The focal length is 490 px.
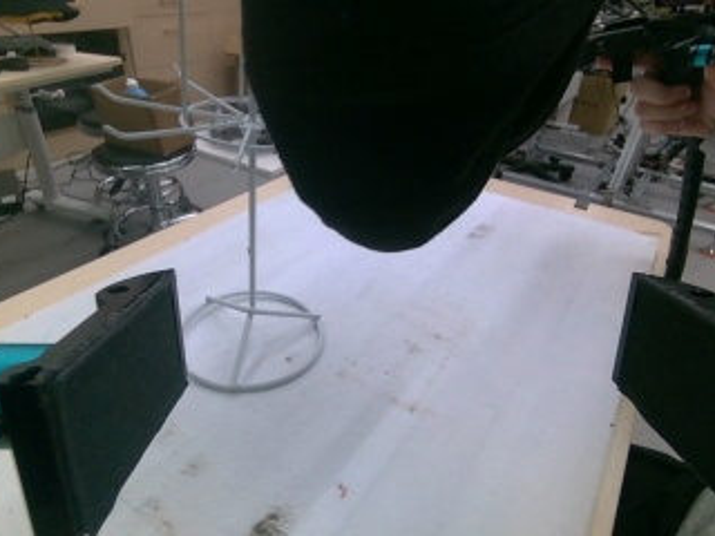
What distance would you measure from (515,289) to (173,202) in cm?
157.1

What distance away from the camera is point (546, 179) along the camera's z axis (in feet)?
8.20

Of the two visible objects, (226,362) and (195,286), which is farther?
(195,286)

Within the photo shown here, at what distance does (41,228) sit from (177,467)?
1.90 meters

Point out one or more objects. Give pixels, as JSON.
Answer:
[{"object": "hat", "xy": [414, 110]}]

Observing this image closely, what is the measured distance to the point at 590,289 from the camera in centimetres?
56.2

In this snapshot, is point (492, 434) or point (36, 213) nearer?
point (492, 434)

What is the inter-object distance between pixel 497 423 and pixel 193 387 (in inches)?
9.90

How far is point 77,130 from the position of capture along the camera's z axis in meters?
2.52

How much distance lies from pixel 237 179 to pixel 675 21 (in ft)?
6.97

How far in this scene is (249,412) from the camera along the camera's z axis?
38.7cm

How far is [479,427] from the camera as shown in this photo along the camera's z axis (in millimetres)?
384

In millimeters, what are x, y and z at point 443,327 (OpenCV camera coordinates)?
(86, 60, 490)

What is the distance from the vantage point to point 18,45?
1.60 meters

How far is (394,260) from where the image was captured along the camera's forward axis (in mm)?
594

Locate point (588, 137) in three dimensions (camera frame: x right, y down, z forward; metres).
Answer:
(1.584, -0.896, 3.329)

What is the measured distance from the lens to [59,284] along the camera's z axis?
52.0 cm

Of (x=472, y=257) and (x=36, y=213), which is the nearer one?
(x=472, y=257)
